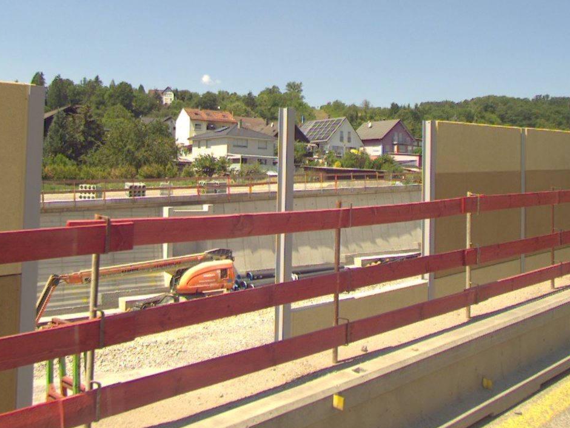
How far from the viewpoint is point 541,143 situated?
19255 millimetres

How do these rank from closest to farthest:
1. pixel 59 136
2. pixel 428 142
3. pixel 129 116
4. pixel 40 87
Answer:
pixel 40 87 → pixel 428 142 → pixel 129 116 → pixel 59 136

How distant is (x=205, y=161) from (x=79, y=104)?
1814 centimetres

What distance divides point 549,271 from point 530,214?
2.15m

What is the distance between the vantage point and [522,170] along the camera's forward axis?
18.4 m

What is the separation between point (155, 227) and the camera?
113ft

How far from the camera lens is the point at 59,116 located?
73095 millimetres

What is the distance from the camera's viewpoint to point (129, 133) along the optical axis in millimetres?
68835

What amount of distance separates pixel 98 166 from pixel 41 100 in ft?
206

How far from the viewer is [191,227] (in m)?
36.4

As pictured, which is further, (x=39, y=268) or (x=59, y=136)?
(x=59, y=136)

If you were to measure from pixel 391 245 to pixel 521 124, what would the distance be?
107 ft

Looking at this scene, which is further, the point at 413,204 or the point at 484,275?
the point at 484,275

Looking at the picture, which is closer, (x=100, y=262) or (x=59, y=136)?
(x=100, y=262)

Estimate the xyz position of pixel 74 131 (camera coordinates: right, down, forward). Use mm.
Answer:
(-27930, -10470, 76901)

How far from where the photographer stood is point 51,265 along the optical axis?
29.6 meters

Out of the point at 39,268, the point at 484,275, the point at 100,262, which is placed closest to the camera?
the point at 484,275

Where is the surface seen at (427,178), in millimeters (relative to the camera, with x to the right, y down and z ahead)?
(3464, -860, 15166)

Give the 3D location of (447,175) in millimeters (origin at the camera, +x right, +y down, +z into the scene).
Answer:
(3983, -939, 15389)

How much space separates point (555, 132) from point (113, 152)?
5453cm

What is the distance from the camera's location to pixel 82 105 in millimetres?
75816

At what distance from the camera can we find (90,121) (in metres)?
76.2

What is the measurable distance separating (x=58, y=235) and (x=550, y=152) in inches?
891
